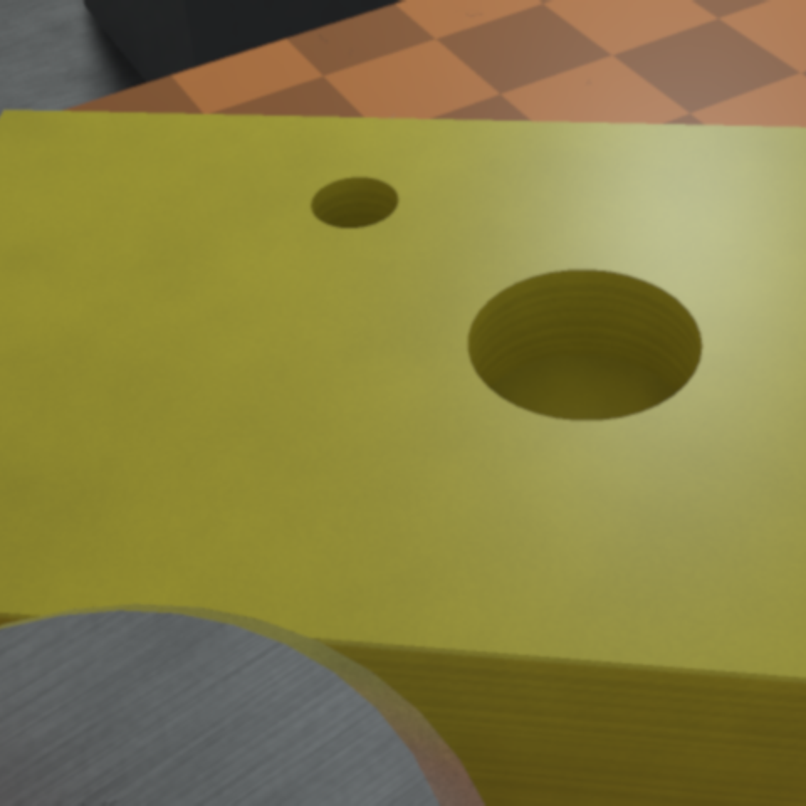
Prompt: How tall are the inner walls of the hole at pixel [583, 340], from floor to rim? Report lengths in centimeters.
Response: 1.9

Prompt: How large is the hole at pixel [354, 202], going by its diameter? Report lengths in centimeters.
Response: 1.6

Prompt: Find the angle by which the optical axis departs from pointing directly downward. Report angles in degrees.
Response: 47

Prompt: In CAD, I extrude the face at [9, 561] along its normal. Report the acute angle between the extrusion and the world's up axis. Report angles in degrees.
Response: 0

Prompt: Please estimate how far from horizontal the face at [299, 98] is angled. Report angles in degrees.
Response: 0

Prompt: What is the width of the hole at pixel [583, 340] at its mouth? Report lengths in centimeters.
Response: 3.8

